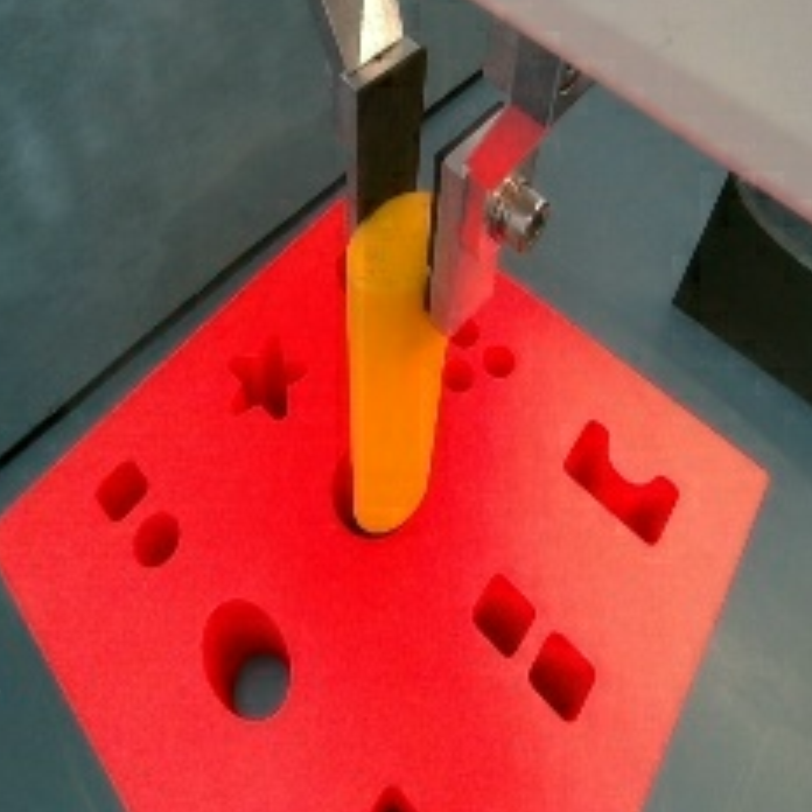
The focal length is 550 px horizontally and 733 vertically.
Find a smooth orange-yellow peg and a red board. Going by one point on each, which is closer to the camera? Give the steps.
Smooth orange-yellow peg: at (397, 355), depth ≈ 15.5 cm
Red board: at (533, 638), depth ≈ 19.6 cm
Comparison: 15.5 < 19.6
Closer: smooth orange-yellow peg
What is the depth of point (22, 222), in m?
0.29
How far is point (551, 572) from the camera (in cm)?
20.8
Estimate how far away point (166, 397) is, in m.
0.25
